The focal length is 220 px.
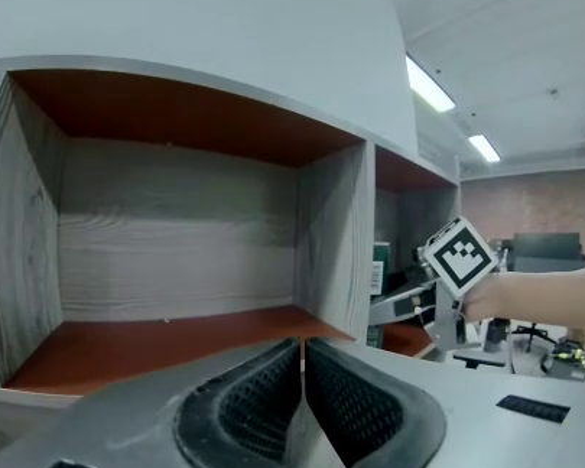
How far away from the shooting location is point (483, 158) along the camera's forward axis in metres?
3.53

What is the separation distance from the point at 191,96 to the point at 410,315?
310 millimetres

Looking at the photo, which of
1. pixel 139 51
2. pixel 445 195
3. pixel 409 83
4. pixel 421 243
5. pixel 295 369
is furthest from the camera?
pixel 409 83

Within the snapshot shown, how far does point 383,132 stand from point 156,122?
42.2cm

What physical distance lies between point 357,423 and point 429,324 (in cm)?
21.9

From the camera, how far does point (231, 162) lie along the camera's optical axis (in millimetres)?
267

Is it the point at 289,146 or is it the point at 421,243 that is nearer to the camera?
the point at 289,146

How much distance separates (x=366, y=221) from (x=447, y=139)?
13.865 feet

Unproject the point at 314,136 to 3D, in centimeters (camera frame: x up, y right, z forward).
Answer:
(9.9, 2.2, 21.0)

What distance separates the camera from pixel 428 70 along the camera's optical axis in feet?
5.68

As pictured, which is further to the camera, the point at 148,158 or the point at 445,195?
the point at 445,195

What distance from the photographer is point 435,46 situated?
4.603 feet

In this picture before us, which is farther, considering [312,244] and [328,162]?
[312,244]

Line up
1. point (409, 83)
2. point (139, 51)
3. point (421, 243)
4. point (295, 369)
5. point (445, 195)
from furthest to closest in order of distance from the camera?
1. point (409, 83)
2. point (421, 243)
3. point (445, 195)
4. point (139, 51)
5. point (295, 369)

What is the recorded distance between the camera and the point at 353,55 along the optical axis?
376 mm

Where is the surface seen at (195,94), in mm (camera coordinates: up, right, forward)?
(103, -72, 137)

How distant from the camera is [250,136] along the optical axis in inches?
8.40

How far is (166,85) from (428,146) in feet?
14.36

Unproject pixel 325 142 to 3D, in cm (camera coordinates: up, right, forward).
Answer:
(9.9, 3.6, 22.3)

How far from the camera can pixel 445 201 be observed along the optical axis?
0.36 meters

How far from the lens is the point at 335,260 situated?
0.807 ft

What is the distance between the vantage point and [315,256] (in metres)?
0.28

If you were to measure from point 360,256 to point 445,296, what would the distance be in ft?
0.37
